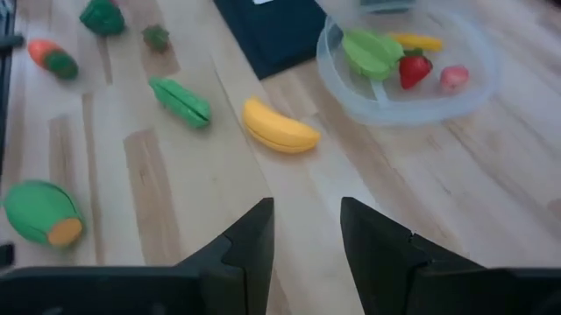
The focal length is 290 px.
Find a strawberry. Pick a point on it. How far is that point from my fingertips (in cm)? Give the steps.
Where the fingertips would meet: pixel (309, 208), depth ≈ 10.9 cm
Strawberry: pixel (415, 71), depth ≈ 30.6 cm
Ahead = object depth - fingertip depth = 30.6 - 10.9 = 19.7 cm
Right of the fingertips ≈ 13.3 cm
Down from the fingertips ≈ -11.4 cm
Total distance = √(ahead² + right² + down²) = √(19.7² + 13.3² + (-11.4)²) = 26.4 cm
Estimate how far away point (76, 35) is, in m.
0.444
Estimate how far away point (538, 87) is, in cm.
32.0
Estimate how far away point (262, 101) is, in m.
0.346
